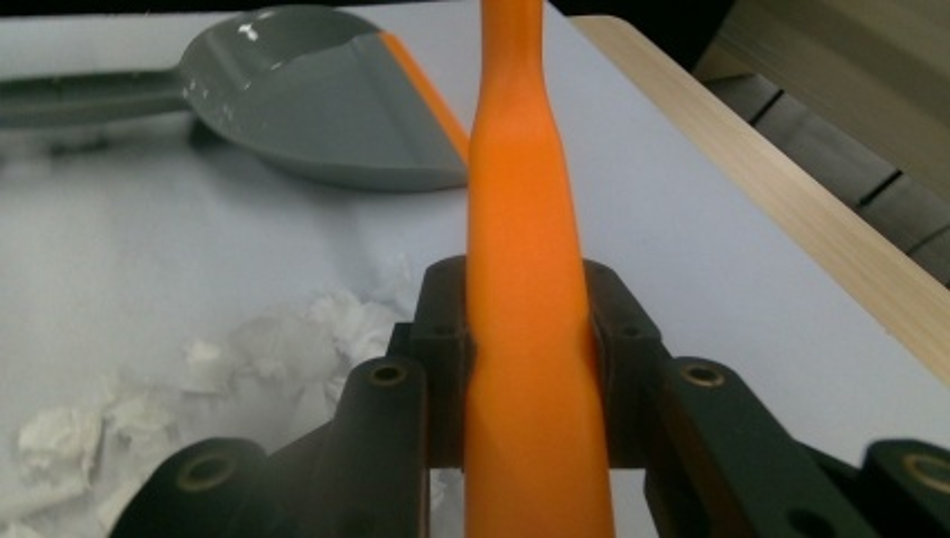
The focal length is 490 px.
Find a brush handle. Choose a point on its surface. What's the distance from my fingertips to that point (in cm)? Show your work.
Where the fingertips would meet: at (512, 296), depth ≈ 11.2 cm
Brush handle: at (527, 279), depth ≈ 8.3 cm
Ahead = object depth − fingertip depth = 8.3 − 11.2 = -2.9 cm
Right of the fingertips ≈ 0.0 cm
Down from the fingertips ≈ -0.5 cm
Total distance = √(ahead² + right² + down²) = √((-2.9)² + 0.0² + (-0.5)²) = 2.9 cm
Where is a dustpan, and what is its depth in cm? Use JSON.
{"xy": [312, 101], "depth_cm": 31.3}
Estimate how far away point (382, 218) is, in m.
0.260
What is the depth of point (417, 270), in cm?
24.1
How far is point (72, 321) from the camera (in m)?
0.201
